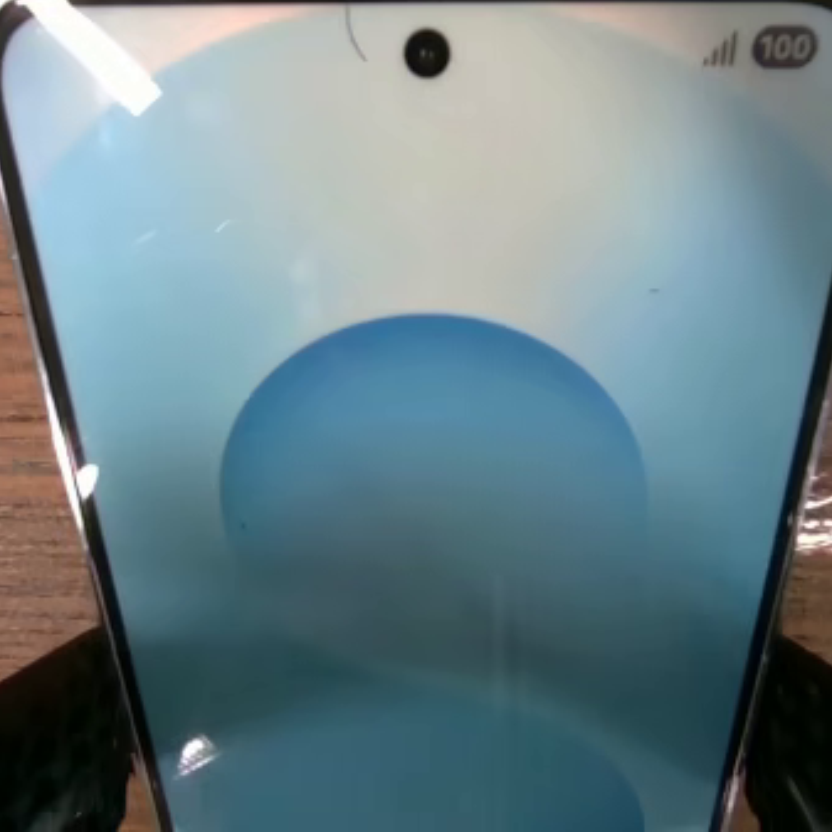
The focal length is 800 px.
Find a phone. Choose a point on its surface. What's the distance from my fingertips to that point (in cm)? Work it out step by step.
Where the fingertips would meet: at (440, 673), depth ≈ 9.5 cm
Phone: at (438, 216), depth ≈ 6.7 cm
Forward = object depth − fingertip depth = 6.7 − 9.5 = -2.8 cm
Right of the fingertips ≈ 0.0 cm
Down from the fingertips ≈ -4.8 cm
Distance = √(forward² + right² + down²) = √((-2.8)² + 0.0² + (-4.8)²) = 5.6 cm
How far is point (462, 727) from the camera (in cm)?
9.2
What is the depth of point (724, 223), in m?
0.067
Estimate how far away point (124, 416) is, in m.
0.075
